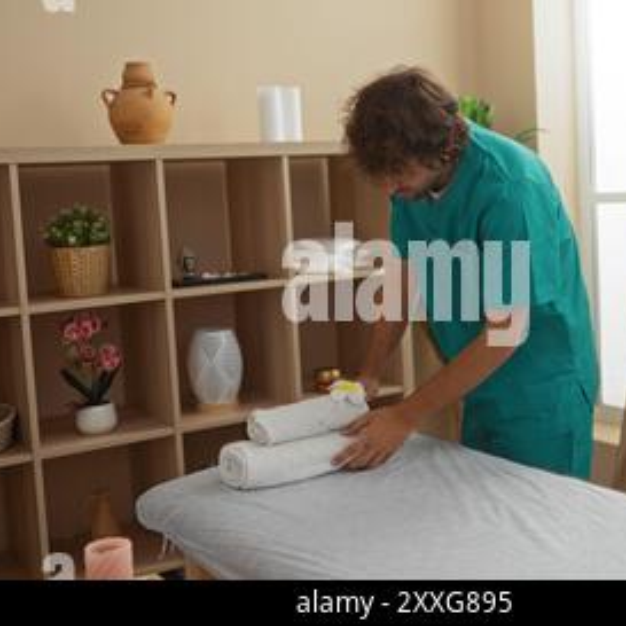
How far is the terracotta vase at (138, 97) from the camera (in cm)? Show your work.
Edges: (138, 60), (138, 144)
Actual size ≈ 21.7 cm
Apparent size = 144 - 60 = 84 px
Focal length ≈ 1040 px
Distance = focal length * actual size / apparent size = 1040 * 21.7 / 84 = 268.7 cm
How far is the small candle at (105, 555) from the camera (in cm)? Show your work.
Edges: (83, 558), (134, 558)
Actual size ≈ 7.3 cm
Apparent size = 134 - 83 = 51 px
Distance = focal length * actual size / apparent size = 1040 * 7.3 / 51 = 148.9 cm
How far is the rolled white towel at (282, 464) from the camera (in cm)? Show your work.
Edges: (218, 456), (348, 444)
Actual size ≈ 22.9 cm
Apparent size = sqrt((348 - 218)^2 + (456 - 444)^2) = 131 px
Distance = focal length * actual size / apparent size = 1040 * 22.9 / 131 = 181.8 cm
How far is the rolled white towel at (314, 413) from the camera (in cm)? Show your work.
Edges: (247, 435), (365, 398)
Actual size ≈ 23.4 cm
Apparent size = sqrt((365 - 247)^2 + (435 - 398)^2) = 124 px
Distance = focal length * actual size / apparent size = 1040 * 23.4 / 124 = 196.3 cm
